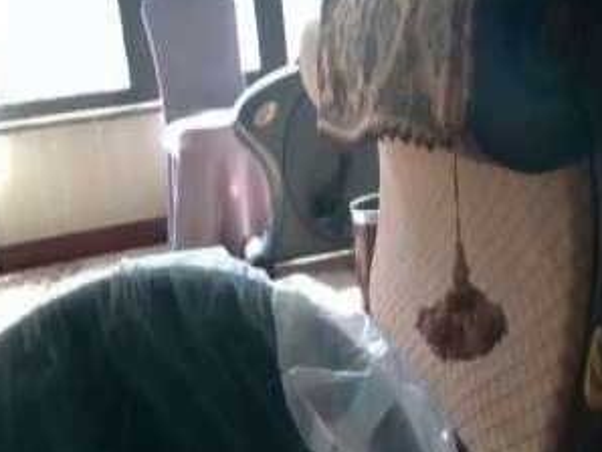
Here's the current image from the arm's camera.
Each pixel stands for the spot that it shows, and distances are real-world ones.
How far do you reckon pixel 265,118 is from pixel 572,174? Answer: 1726 millimeters
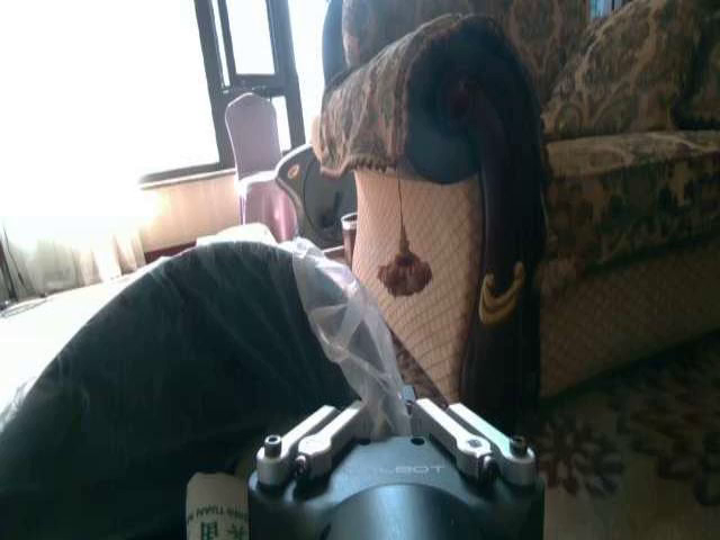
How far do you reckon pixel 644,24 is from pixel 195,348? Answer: 1336 millimeters
